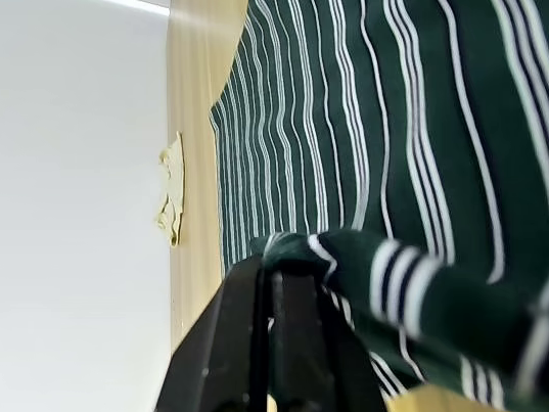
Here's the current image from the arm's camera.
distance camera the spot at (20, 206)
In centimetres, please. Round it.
63 centimetres
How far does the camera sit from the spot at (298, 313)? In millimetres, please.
65 millimetres
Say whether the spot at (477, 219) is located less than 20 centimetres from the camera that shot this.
yes
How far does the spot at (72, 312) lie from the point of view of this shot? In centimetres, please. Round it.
61 centimetres
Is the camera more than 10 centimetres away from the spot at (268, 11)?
yes
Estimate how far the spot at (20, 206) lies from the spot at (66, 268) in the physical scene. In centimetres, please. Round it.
16 centimetres
